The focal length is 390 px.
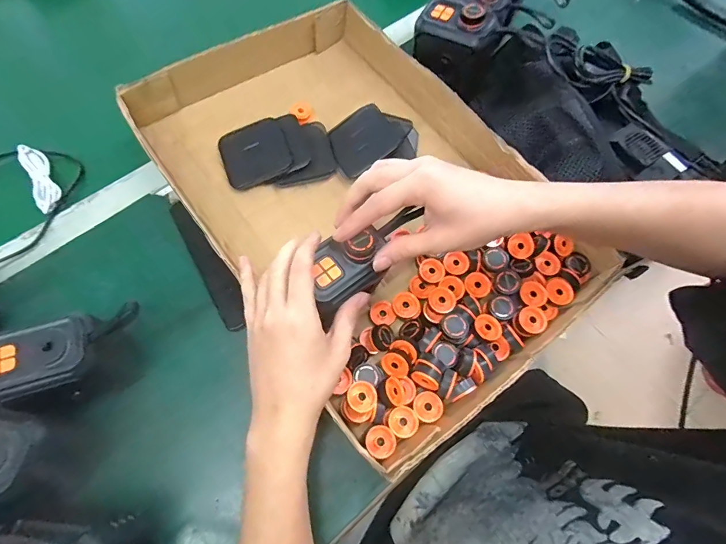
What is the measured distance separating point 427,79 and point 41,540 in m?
0.543

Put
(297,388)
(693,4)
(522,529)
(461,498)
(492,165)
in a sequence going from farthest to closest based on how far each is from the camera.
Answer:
(693,4), (492,165), (461,498), (522,529), (297,388)

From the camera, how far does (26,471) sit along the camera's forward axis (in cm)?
25.7

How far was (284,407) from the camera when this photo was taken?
278 millimetres

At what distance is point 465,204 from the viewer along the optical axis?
0.285m

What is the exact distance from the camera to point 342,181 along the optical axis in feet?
1.478

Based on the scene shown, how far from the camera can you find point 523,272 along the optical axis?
403 mm

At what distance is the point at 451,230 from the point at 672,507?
0.217 meters

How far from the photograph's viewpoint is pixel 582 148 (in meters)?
0.439

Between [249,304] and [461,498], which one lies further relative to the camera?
[461,498]

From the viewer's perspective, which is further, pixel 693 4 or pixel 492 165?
pixel 693 4

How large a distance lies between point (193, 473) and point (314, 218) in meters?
0.268

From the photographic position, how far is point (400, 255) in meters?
0.306

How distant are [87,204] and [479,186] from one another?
417 millimetres

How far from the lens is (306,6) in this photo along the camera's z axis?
2.671ft

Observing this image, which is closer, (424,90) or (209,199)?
(209,199)

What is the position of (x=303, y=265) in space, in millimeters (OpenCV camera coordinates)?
(-46, -5, 299)

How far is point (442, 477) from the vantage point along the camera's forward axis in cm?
47.9

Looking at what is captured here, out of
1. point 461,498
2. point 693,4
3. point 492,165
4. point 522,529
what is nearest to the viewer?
point 522,529

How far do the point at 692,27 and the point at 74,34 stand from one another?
1025 mm

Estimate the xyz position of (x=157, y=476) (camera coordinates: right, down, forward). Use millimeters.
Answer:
(-170, 169, 317)

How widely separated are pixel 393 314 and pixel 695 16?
64.9cm

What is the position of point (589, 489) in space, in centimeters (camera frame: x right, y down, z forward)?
(17.5, 16.8, 31.3)
